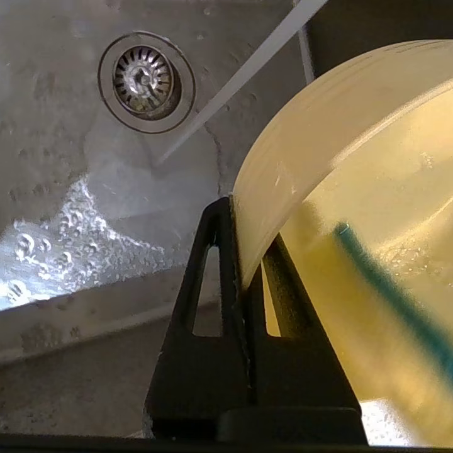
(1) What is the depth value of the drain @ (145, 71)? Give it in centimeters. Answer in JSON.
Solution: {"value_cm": 47.8}
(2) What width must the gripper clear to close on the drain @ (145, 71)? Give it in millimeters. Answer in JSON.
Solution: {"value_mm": 117}
